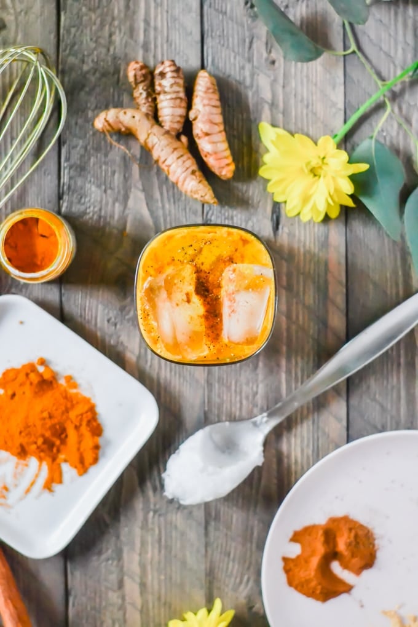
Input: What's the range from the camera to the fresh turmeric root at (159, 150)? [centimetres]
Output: approximately 47.9 centimetres
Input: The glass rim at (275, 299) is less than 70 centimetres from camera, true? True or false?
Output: true
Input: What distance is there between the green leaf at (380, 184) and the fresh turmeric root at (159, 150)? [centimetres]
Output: approximately 11.9 centimetres
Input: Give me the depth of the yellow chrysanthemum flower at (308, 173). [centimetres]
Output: approximately 47.4 centimetres
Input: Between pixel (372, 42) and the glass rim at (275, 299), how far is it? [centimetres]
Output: approximately 15.6 centimetres
